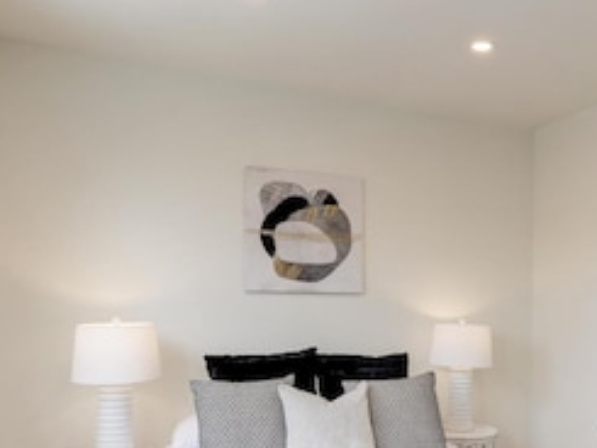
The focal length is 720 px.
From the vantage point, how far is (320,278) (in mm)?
4224

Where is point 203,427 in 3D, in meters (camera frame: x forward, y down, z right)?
(3.27, 0.90, -0.40)

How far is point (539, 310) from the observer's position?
451cm

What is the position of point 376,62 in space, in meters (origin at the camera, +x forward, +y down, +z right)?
(3.73, -0.78, 0.41)

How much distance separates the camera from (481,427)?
4113 millimetres

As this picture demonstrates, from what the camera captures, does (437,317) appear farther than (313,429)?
Yes

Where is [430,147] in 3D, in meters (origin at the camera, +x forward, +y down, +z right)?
(4.53, -0.47, 0.83)

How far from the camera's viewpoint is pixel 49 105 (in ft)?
13.2

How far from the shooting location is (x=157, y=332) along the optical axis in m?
3.95

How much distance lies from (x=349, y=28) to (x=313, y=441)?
71.5 inches

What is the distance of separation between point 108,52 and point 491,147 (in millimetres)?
2221

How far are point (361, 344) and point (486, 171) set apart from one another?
1.39 meters

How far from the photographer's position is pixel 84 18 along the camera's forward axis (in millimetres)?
3587

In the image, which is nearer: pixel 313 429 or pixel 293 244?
pixel 313 429

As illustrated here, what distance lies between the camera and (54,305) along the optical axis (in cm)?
391

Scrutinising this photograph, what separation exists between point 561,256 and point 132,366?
8.38 feet

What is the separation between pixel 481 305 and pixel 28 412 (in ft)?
8.38

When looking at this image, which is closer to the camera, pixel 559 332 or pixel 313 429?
pixel 313 429

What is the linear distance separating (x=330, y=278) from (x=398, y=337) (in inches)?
21.4

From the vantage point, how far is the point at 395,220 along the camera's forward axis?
4403mm

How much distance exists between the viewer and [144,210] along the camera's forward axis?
4058 mm
